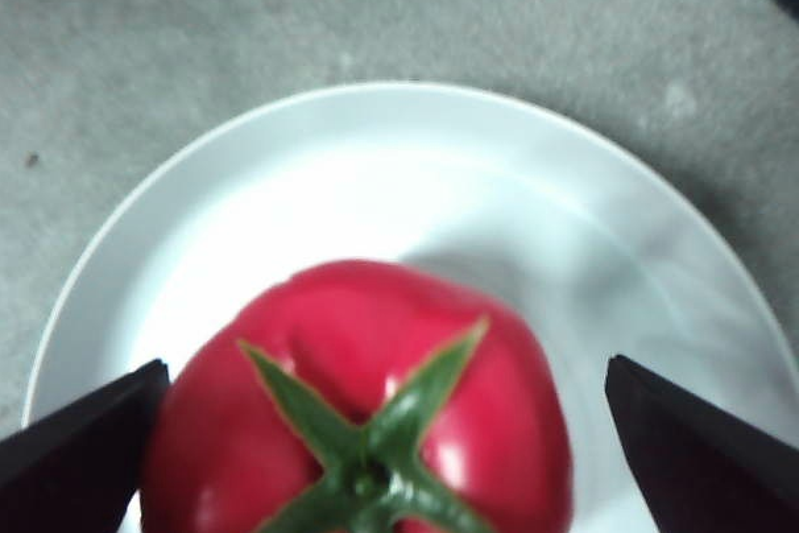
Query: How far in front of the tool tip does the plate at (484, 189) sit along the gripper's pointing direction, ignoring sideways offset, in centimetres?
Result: 4.3 cm
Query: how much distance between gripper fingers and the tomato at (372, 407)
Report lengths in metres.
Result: 0.032 m
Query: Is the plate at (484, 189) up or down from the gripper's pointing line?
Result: up
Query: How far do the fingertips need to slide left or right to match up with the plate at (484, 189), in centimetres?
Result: 2.4 cm right
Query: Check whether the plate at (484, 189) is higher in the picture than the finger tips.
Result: yes
